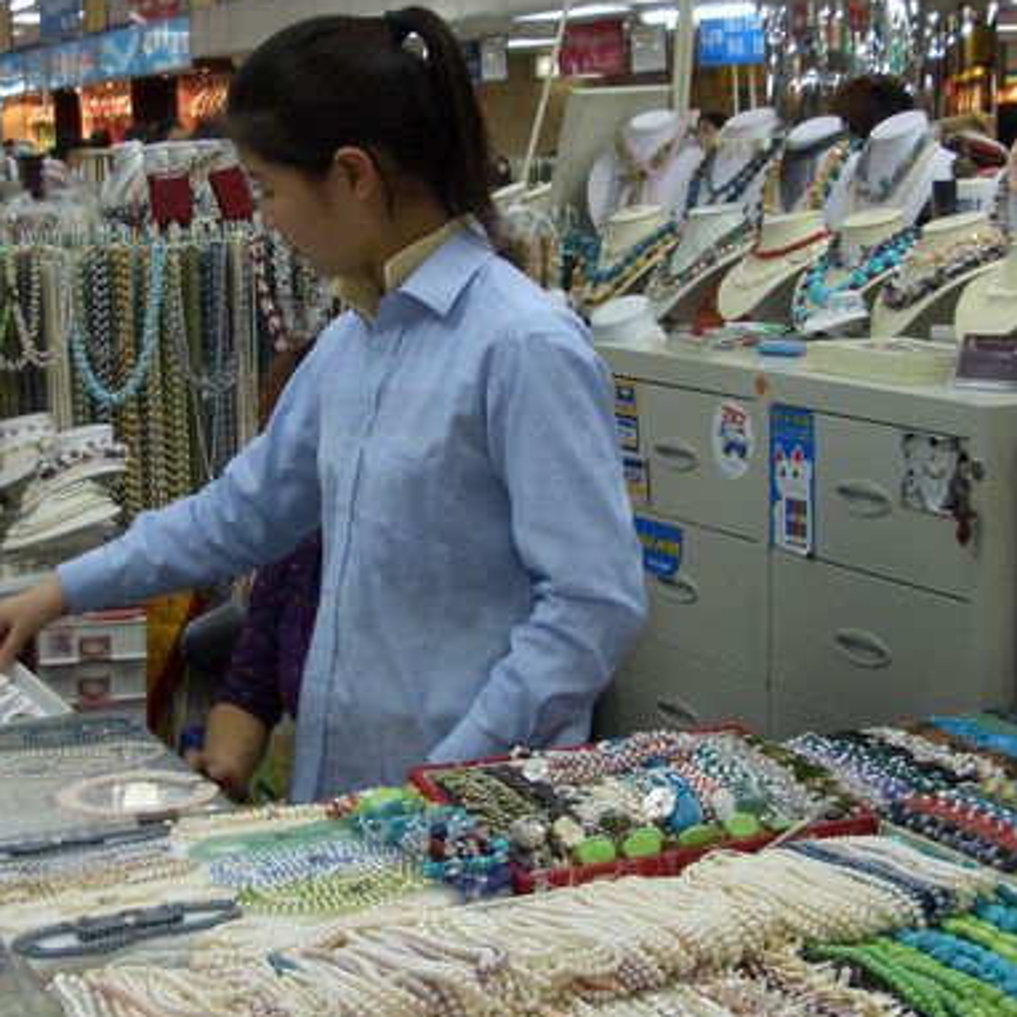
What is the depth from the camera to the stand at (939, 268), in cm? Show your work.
Opposite edges: (986, 215), (879, 338)
Actual span across the view ≈ 24.6 cm
Span in pixels = √((986 - 879)² + (338 - 215)²) = 163 px
Focal length ≈ 2150 px
Depth = focal length × actual span / span in pixels = 2150 × 24.6 / 163 = 324.5 cm
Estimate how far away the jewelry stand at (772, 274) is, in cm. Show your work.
Opposite edges: (805, 210), (737, 324)
Actual span across the view ≈ 19.6 cm
Span in pixels = √((805 - 737)² + (324 - 210)²) = 133 px
Depth = focal length × actual span / span in pixels = 2150 × 19.6 / 133 = 316.8 cm
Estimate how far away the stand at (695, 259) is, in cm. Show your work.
Opposite edges: (738, 203), (663, 324)
Actual span across the view ≈ 21.8 cm
Span in pixels = √((738 - 663)² + (324 - 203)²) = 142 px
Depth = focal length × actual span / span in pixels = 2150 × 21.8 / 142 = 330.1 cm
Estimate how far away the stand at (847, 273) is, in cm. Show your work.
Opposite edges: (887, 207), (809, 338)
Actual span across the view ≈ 24.1 cm
Span in pixels = √((887 - 809)² + (338 - 207)²) = 152 px
Depth = focal length × actual span / span in pixels = 2150 × 24.1 / 152 = 340.9 cm
